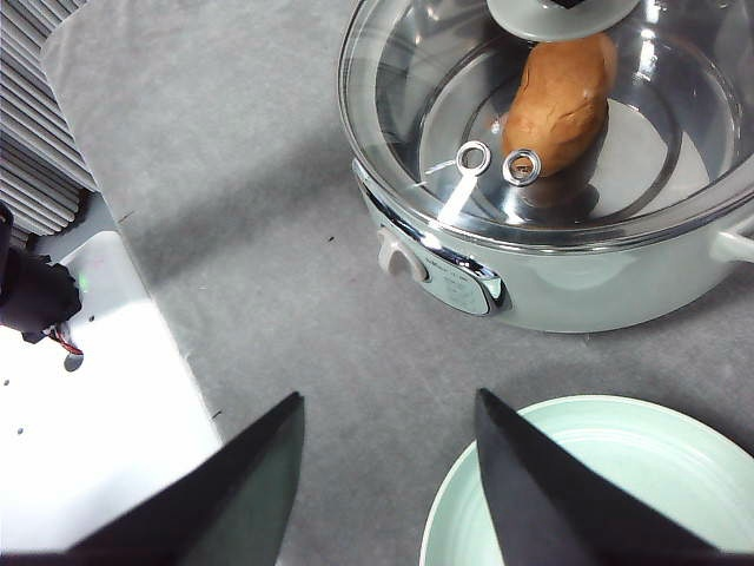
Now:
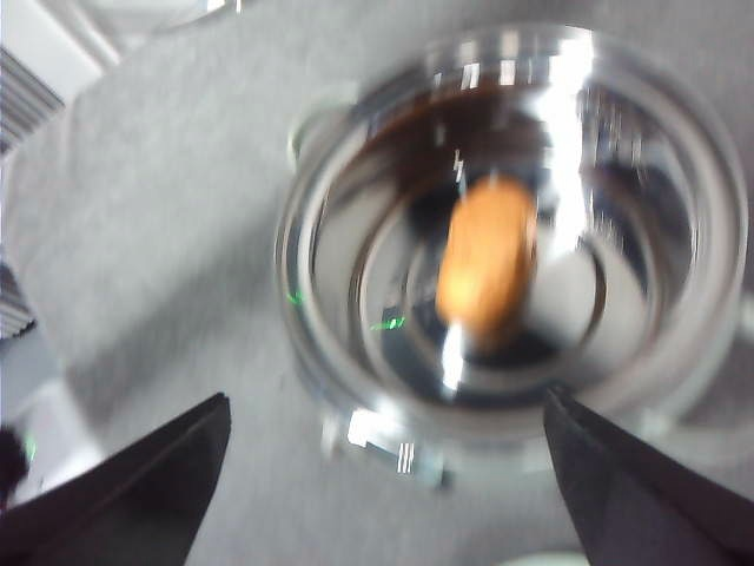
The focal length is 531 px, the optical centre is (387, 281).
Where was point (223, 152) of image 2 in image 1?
[282, 20]
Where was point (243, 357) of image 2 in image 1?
[296, 213]
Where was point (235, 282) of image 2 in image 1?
[290, 144]
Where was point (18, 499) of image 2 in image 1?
[72, 329]
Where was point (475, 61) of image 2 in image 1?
out of view
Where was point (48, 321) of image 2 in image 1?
[105, 174]
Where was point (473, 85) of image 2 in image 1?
out of view
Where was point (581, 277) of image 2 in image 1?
[650, 138]
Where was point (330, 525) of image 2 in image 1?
[375, 363]
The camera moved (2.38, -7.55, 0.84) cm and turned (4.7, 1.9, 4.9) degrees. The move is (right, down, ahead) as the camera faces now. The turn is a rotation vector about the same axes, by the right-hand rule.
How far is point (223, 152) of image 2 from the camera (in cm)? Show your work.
In image 1: (282, 20)
Lens distortion: small
With the camera's turn undone = (282, 20) rotated by (-4.7, -1.9, -4.9) degrees = (248, 81)
Shift in y = 81 - 152 = -71 px
Pixels from centre = 81 - 281 = -200 px
Depth = (focal length · move down - pixels from centre · move ahead) / shift = (531 · (-7.55) - (-200) · 0.84) / (-71) = (-4009.05 - (-168)) / (-71) = -3841.05 / (-71) = 54.1 cm
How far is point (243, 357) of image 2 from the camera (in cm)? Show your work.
In image 1: (296, 213)
Lens distortion: small
With the camera's turn undone = (296, 213) rotated by (-4.7, -1.9, -4.9) degrees = (275, 265)
Shift in y = 265 - 357 = -92 px
Pixels from centre = 265 - 281 = -16 px
Depth = (focal length · move down - pixels from centre · move ahead) / shift = (531 · (-7.55) - (-16) · 0.84) / (-92) = (-4009.05 - (-13.44)) / (-92) = -3995.61 / (-92) = 43.4 cm
